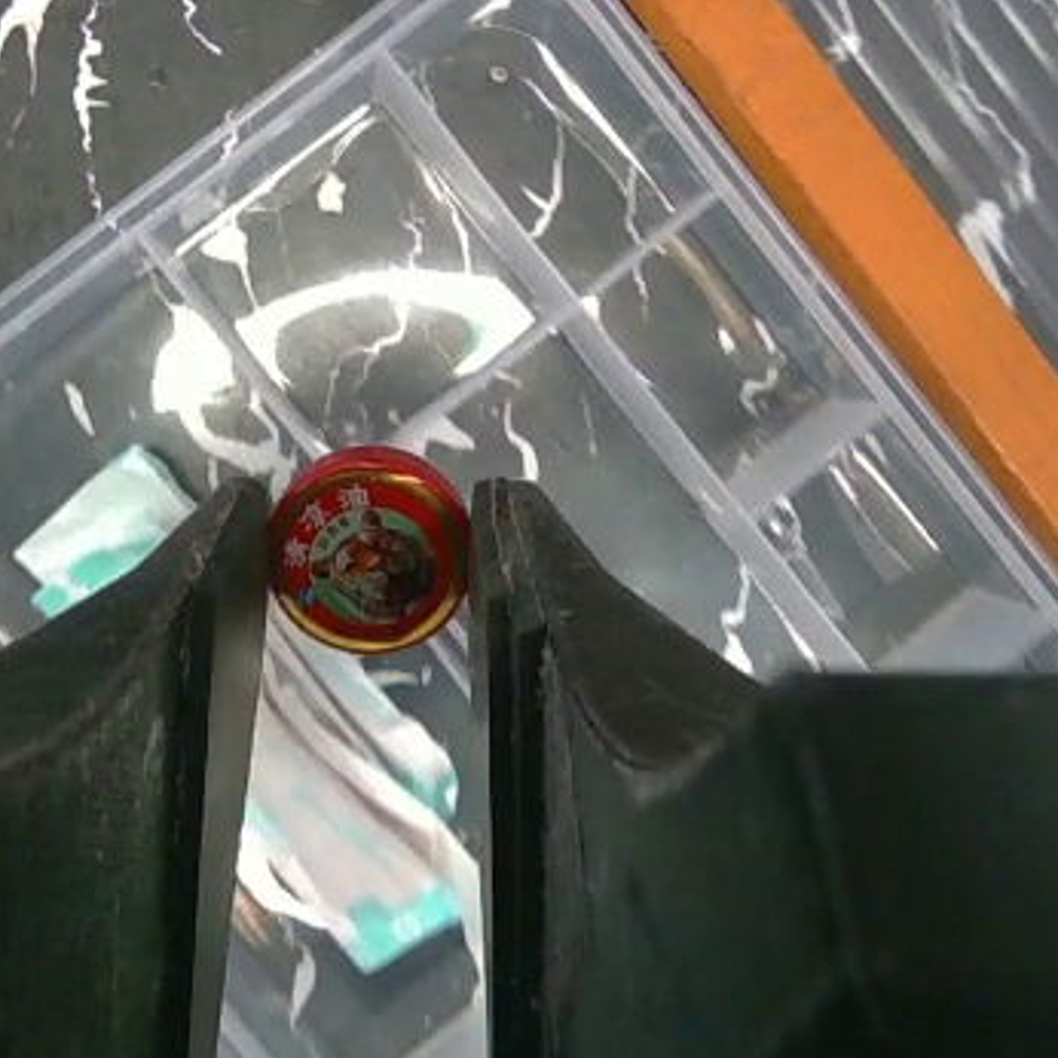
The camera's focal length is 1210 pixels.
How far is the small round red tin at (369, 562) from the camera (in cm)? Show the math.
True size ~ 2.6 cm
Edges: (369, 444), (369, 655)
Size in the image = 655 - 444 = 211 px
Distance = focal length * true size / size in the image = 1210 * 2.6 / 211 = 14.9 cm
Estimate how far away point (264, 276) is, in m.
0.22
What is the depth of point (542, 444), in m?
0.22
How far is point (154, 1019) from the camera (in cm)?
7.3
